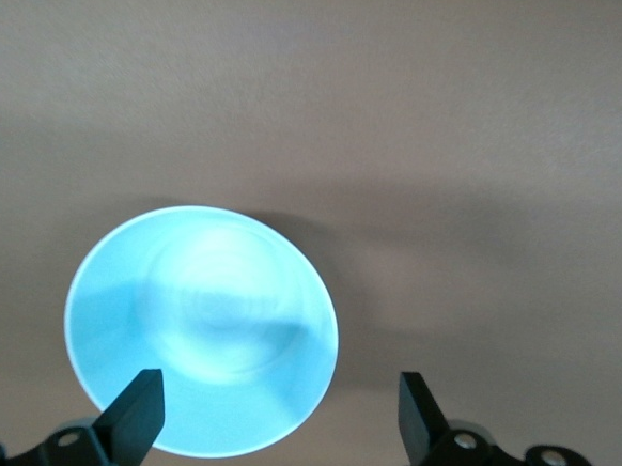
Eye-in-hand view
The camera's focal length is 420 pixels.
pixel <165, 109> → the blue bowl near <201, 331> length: 0.117 m
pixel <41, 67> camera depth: 0.204 m
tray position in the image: Not in view
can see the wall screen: No
